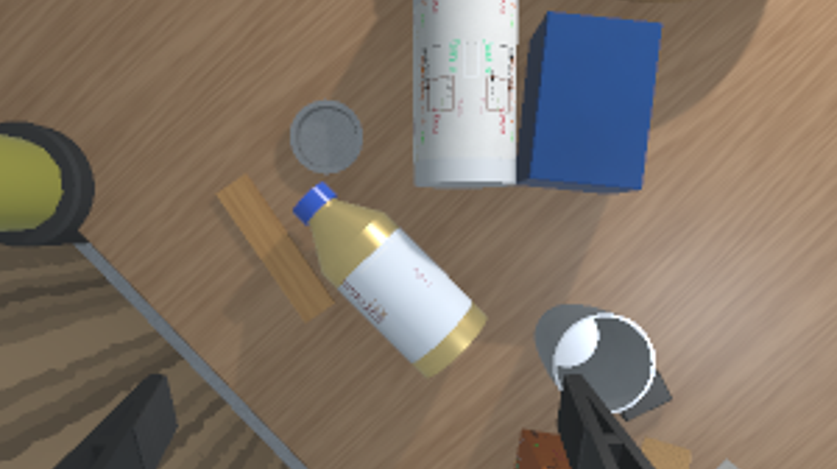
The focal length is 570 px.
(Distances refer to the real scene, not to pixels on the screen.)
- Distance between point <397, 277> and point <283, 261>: 4 in
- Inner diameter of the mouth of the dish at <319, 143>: 2 in
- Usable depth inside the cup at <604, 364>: 3 in
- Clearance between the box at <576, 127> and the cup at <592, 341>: 3 in
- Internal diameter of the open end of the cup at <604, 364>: 2 in
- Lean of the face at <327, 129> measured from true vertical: 90 degrees
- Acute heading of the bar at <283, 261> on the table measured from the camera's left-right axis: 56 degrees
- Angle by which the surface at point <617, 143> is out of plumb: 90 degrees
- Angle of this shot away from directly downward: 1 degree
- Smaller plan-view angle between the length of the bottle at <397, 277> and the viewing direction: 48 degrees
